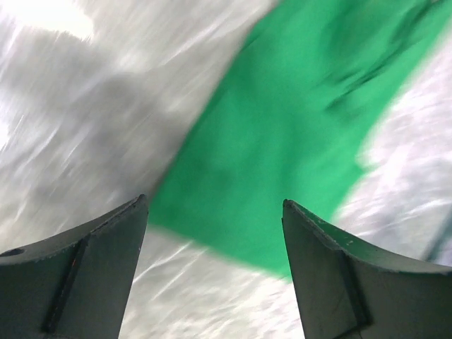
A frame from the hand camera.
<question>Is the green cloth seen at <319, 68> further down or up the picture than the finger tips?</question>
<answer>In the picture, the green cloth seen at <319, 68> appears further up.</answer>
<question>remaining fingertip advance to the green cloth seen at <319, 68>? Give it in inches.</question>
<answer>Something like 5.2 inches.</answer>
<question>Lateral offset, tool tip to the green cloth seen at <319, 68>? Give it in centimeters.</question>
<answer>Looks like 8.4 centimeters right.</answer>
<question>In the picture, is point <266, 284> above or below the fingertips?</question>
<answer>In the picture, point <266, 284> is below the fingertips.</answer>
